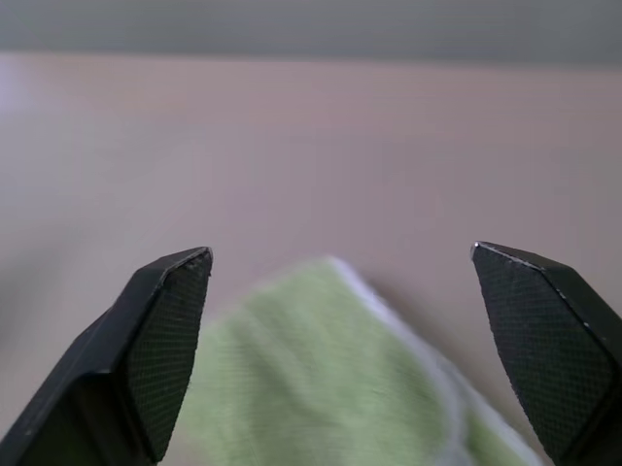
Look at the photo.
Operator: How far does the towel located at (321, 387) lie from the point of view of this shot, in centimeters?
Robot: Estimated at 21.2 cm.
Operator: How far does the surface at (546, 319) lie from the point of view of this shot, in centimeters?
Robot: Estimated at 7.1 cm.
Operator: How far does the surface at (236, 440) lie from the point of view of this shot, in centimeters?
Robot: Estimated at 19.6 cm.
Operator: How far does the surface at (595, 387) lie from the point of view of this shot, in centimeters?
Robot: Estimated at 6.0 cm.
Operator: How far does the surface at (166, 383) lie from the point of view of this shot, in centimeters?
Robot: Estimated at 7.1 cm.
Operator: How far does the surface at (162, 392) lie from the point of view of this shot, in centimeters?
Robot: Estimated at 6.9 cm.
